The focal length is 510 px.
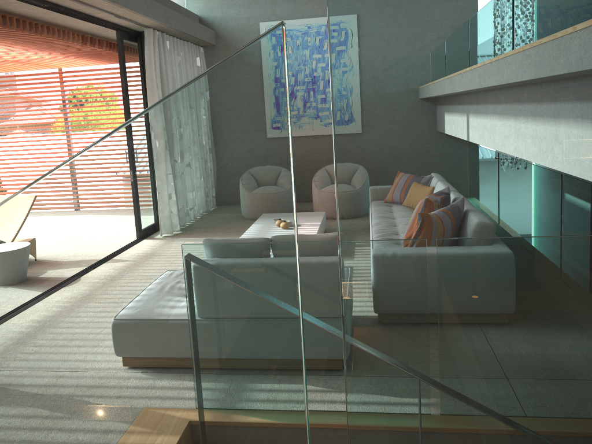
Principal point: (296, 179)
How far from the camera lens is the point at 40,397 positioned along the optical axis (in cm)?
62

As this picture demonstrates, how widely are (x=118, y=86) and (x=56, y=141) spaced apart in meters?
10.7

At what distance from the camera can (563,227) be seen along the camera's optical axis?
51cm

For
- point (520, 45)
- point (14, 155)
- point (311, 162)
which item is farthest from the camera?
point (14, 155)

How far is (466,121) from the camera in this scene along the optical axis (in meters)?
0.51

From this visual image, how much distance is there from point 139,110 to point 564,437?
753 cm

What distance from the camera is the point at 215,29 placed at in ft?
30.3

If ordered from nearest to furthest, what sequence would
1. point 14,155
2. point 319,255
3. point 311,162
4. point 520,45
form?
1. point 520,45
2. point 319,255
3. point 311,162
4. point 14,155

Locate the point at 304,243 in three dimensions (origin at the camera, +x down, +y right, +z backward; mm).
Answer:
(347, 48, -2748)

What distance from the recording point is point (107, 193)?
1.88ft

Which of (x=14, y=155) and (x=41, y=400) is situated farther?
(x=14, y=155)

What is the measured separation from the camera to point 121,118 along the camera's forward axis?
9783mm

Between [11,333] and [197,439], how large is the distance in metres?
0.26

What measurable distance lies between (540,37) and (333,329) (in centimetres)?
229

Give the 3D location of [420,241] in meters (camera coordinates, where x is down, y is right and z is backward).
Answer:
(0.07, 0.13, -0.53)

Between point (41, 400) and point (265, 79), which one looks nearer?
point (265, 79)

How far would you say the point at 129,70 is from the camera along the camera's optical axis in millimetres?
7232

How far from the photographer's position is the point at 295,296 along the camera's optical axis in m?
0.56

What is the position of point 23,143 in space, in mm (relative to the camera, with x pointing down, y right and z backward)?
(-1349, -10180, -19120)

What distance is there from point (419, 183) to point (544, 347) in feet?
0.70

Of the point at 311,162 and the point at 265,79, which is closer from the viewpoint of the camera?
the point at 265,79

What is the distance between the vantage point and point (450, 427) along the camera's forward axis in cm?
56

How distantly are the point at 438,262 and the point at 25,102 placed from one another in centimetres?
1105
